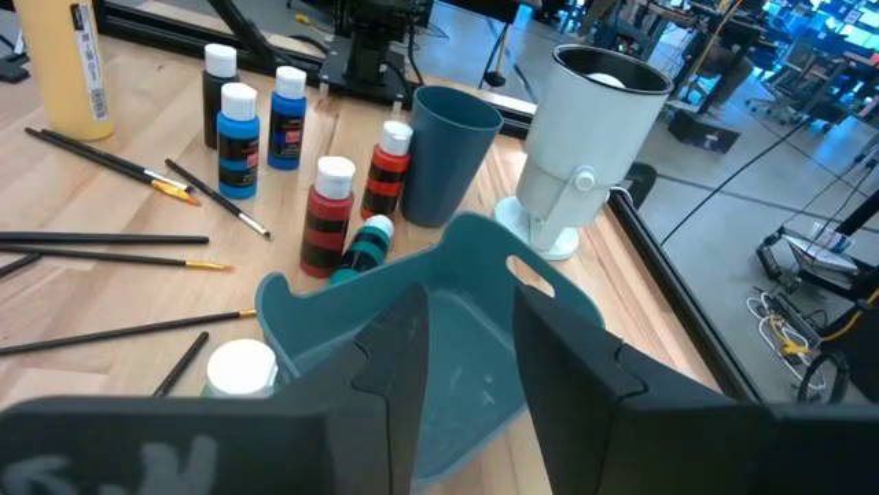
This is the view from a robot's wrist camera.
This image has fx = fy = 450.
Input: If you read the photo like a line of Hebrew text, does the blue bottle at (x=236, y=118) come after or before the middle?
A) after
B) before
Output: A
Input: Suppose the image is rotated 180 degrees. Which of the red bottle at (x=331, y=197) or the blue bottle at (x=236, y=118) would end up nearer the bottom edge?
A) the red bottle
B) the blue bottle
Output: B
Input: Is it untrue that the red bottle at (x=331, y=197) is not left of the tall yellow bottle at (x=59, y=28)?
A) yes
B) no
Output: B
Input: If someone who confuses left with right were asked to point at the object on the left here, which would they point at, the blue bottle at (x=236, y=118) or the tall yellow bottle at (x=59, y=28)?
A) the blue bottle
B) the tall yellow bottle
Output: A
